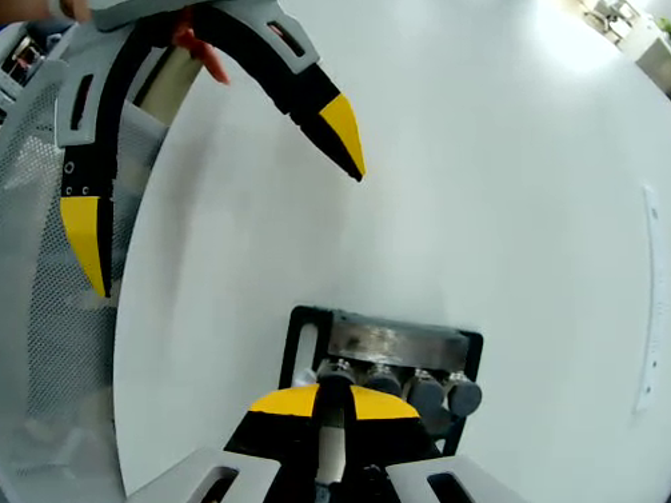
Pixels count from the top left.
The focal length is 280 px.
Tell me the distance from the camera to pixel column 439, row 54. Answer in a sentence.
Seen from the camera, pixel column 439, row 54 lies at a depth of 22.4 cm.

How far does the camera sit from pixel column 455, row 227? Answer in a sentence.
The distance from the camera to pixel column 455, row 227 is 19.0 cm.

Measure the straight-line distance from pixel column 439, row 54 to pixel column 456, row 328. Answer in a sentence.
From pixel column 439, row 54 to pixel column 456, row 328 it is 26.0 cm.

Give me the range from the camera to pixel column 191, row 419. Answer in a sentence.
In this image, the depth of pixel column 191, row 419 is roughly 17.1 cm.

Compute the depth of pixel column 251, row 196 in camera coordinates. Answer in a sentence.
The depth at pixel column 251, row 196 is 20.1 cm.

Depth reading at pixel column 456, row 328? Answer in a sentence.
Pixel column 456, row 328 appears at a camera distance of 17.7 cm.

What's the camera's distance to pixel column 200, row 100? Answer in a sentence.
The camera is separated from pixel column 200, row 100 by 22.4 cm.

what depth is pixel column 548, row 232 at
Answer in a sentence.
Pixel column 548, row 232 sits 18.7 cm from the camera.

